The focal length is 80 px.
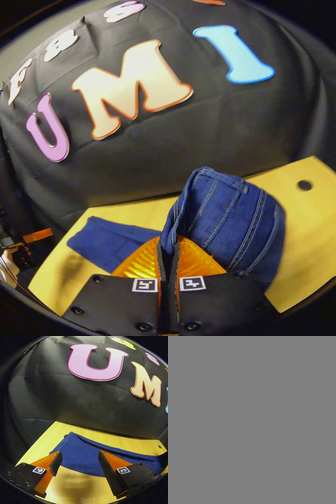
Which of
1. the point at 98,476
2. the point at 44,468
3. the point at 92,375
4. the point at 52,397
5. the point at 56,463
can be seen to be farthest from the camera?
the point at 52,397

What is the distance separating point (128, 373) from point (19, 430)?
89.4 centimetres

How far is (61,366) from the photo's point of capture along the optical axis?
298 mm

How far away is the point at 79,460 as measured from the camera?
0.288 meters

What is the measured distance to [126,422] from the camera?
42.9 centimetres

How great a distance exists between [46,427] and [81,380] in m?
0.452

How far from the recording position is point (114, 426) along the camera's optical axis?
459 millimetres

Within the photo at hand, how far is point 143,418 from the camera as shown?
1.311ft

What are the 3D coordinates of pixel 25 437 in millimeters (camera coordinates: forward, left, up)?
(487, 516, -176)

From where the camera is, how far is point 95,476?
0.221 meters

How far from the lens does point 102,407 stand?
0.402 meters

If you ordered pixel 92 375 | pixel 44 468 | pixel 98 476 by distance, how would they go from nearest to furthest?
pixel 44 468 → pixel 98 476 → pixel 92 375

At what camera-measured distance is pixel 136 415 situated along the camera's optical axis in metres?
0.393

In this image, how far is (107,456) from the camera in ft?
0.387

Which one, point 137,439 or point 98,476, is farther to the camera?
point 137,439

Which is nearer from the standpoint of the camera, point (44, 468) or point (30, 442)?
point (44, 468)

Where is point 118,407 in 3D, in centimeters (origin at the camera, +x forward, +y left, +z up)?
(38.6, -19.8, 7.9)

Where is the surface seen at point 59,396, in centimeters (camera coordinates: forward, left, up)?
(40.3, 14.2, 15.6)

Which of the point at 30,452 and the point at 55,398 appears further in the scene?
the point at 55,398

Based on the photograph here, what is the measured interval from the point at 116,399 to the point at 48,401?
41.1 centimetres

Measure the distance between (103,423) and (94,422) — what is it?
5.4 cm

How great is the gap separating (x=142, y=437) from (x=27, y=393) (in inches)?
39.31

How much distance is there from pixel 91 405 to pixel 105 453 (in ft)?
1.059
